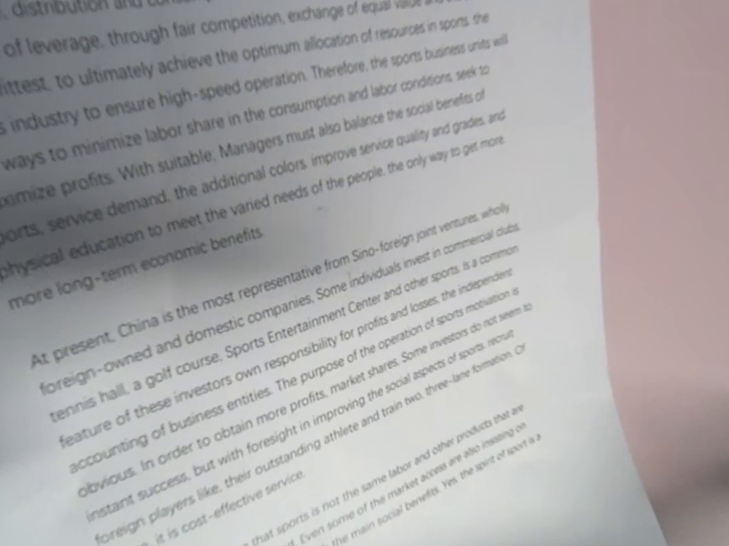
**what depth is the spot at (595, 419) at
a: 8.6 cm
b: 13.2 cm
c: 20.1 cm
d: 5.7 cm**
c

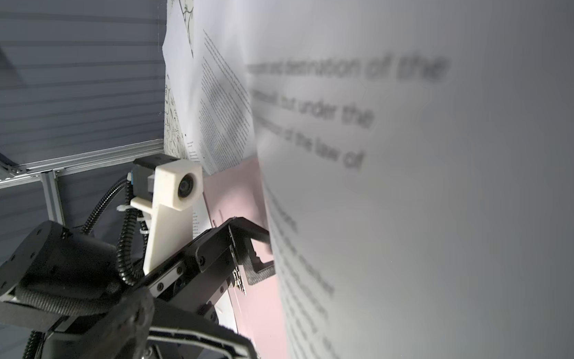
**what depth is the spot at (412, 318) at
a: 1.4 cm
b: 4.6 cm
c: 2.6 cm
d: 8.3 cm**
d

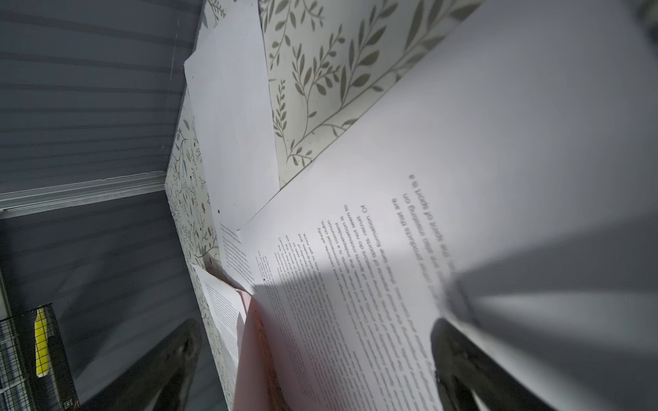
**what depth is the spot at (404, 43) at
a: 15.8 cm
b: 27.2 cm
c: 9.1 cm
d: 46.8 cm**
c

